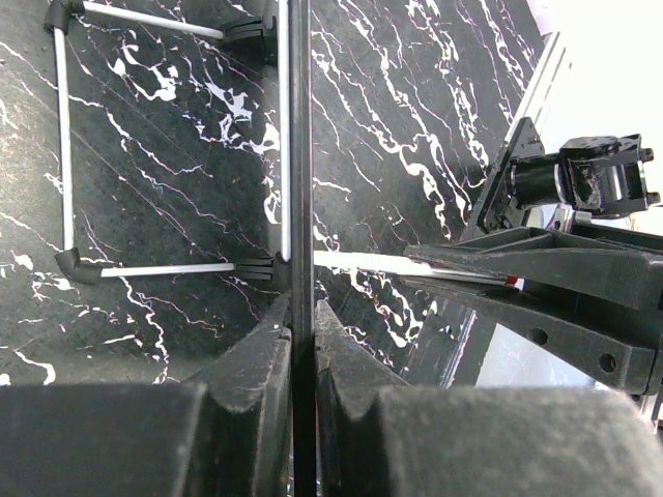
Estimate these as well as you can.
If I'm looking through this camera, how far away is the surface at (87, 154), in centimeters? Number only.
24.4

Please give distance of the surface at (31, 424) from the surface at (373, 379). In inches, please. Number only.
2.3

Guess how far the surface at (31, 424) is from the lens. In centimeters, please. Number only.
3.0

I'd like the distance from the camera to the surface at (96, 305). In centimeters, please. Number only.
24.5

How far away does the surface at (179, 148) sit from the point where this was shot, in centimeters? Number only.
28.2

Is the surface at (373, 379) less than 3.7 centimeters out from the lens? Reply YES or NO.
NO

